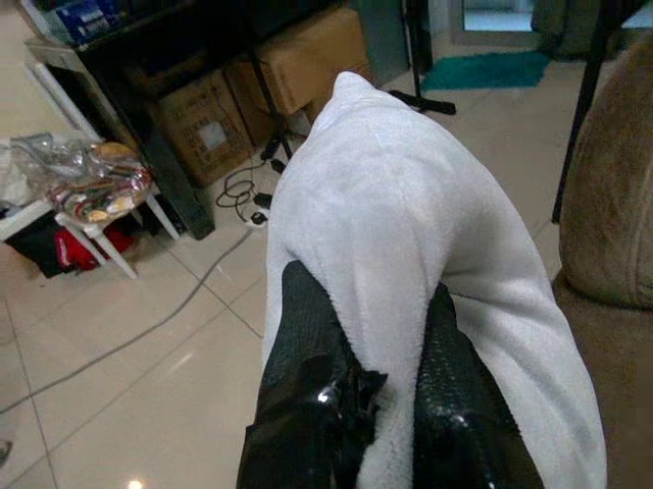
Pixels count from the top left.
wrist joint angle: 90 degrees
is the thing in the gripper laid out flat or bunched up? it's bunched up and draping down from where it's pinched.
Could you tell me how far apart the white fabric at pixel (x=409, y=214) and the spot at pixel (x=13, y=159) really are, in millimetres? approximately 1733mm
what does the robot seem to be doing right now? it seems to be holding up or handling a piece of soft cloth, maybe to move or fold it.
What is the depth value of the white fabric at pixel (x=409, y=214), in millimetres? approximately 64mm
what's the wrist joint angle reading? 90 degrees
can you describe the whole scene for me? two black gripper fingers are holding a big pale, fuzzy cloth above a shiny tiled floor. on the left there's a small white stool with plastic-wrapped stuff on it, plus cardboard boxes and cables near a dark shelf. a brown padded seat is on the right, and a teal mat lies further back.
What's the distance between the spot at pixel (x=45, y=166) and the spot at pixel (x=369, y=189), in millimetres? approximately 1387mm
